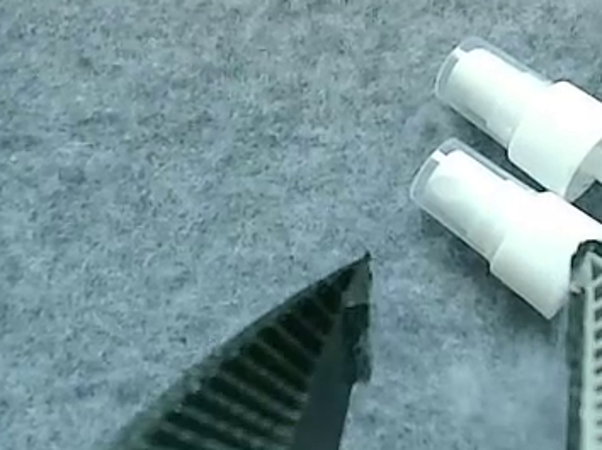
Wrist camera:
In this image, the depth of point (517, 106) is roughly 16.2 cm.
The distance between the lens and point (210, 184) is 19.6 cm.
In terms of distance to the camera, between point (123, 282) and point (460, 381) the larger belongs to point (123, 282).
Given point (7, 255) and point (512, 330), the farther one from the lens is point (7, 255).
